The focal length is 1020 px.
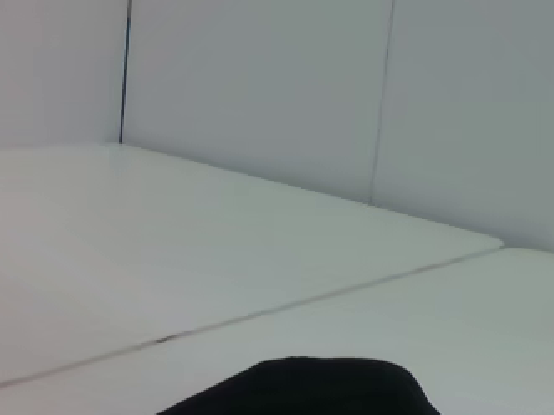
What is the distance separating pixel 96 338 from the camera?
60.0 centimetres

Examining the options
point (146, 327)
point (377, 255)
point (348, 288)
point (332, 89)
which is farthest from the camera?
point (332, 89)

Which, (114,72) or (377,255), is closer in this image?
(377,255)

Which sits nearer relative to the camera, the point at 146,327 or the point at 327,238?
the point at 146,327

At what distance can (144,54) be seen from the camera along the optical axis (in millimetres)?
1235

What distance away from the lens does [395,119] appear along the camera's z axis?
1.03 metres

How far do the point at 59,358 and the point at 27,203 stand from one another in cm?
37.5

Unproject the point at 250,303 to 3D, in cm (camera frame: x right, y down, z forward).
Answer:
(-1.8, 6.5, 69.4)

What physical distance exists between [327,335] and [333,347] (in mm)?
21

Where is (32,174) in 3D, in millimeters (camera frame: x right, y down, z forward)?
(-243, -33, 1040)

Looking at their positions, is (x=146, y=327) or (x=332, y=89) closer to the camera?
(x=146, y=327)

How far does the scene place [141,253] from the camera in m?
0.79

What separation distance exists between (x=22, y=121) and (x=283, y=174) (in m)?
0.30

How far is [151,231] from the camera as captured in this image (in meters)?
0.86

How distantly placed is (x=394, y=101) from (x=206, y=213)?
22.9 cm

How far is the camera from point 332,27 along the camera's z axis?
1061 mm

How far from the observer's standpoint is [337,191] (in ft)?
3.56

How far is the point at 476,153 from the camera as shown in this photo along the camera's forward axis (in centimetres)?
97.4

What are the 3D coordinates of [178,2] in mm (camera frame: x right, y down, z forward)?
(-114, -239, 1191)

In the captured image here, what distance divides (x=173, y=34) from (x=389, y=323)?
0.62m

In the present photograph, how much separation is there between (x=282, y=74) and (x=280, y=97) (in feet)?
0.09

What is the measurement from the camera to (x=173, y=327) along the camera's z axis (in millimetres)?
633

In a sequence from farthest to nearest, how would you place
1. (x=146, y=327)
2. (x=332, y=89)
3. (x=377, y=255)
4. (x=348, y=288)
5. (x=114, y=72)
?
(x=114, y=72) → (x=332, y=89) → (x=377, y=255) → (x=348, y=288) → (x=146, y=327)
